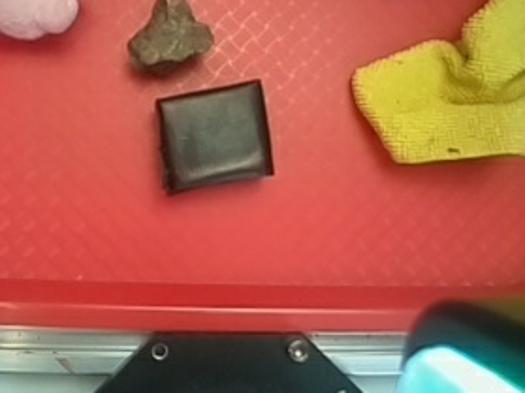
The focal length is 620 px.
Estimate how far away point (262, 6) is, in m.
0.290
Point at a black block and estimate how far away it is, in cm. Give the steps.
Location: (217, 136)
Endpoints: (160, 146), (268, 127)
Apparent size = √((268 - 160)² + (146 - 127)²) = 110 px
Physical size ≈ 4.6 cm
Depth = focal length · physical size / apparent size = 620 · 4.6 / 110 = 25.9 cm
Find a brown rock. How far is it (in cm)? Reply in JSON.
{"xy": [170, 29], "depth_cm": 27.4}
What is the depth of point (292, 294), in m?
0.274
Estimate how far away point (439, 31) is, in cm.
28.9
